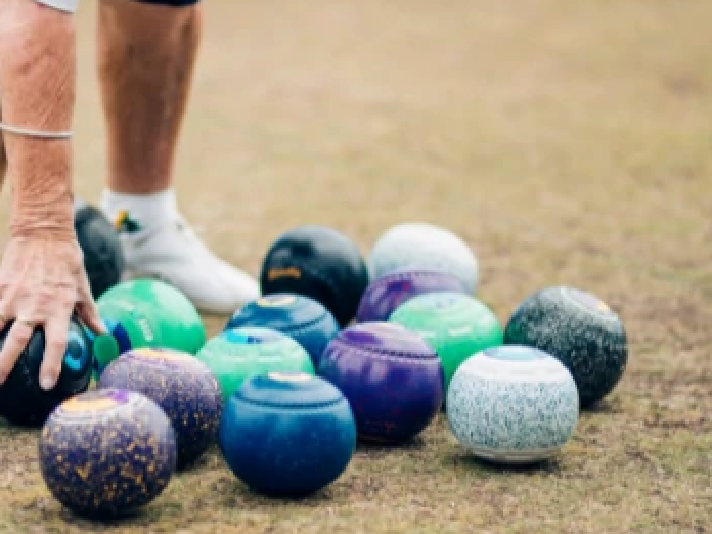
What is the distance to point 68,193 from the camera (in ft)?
10.8

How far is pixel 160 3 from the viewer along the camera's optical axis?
4.13 m

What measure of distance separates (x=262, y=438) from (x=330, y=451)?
13 cm

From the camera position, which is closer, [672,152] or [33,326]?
[33,326]

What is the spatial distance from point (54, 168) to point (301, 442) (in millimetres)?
854

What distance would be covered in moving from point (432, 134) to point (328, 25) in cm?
221

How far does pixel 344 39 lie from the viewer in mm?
8088

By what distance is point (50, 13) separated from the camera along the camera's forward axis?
3232 millimetres

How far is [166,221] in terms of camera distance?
14.3ft

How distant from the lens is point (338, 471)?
2.98m

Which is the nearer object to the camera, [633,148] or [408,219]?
[408,219]

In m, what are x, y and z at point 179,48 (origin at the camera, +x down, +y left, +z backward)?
(-0.60, 0.48, -4.24)

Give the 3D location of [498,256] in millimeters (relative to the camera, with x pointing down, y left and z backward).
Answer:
(-31, -441, -4811)

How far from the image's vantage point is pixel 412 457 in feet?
10.8

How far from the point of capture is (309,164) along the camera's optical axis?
583 centimetres

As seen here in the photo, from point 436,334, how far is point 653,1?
6.02m

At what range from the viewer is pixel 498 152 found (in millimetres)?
6113

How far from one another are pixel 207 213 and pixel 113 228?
3.61 ft

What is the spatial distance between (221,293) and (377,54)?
3.77 metres

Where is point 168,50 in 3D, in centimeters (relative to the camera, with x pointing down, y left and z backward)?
(-59, 51, -422)

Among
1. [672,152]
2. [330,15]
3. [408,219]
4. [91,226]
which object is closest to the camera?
[91,226]

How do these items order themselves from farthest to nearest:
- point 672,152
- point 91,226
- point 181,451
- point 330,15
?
point 330,15
point 672,152
point 91,226
point 181,451
